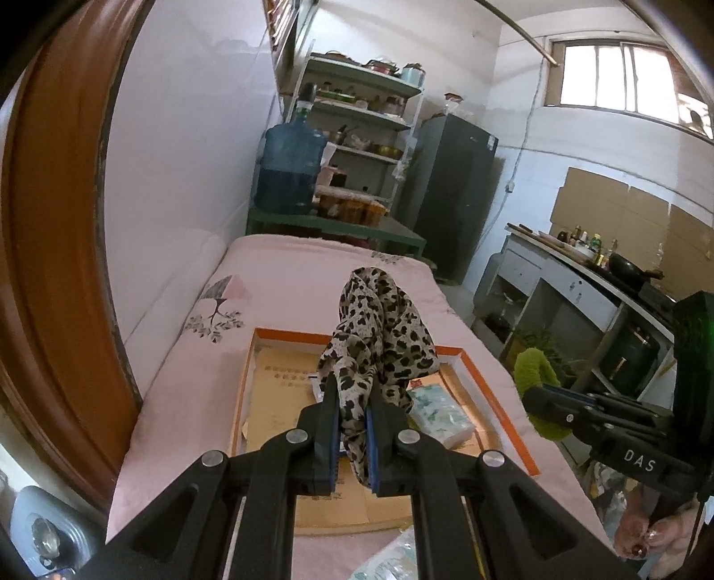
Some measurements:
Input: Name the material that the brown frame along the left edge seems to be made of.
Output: It seems to be made of wood.
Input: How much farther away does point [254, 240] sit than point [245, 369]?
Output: 0.401m
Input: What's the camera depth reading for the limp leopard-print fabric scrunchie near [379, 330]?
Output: 0.143m
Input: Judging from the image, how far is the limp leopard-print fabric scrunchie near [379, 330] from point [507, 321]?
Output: 1.661m
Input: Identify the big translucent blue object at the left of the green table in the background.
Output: It is a large water jug.
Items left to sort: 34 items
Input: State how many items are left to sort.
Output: 34 items
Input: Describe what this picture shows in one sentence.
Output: A black gripper holds a spotted piece of fabric above an open shallow box on a pink-covered surface, with shelves, a tall dark fridge and a kitchen counter in the background.
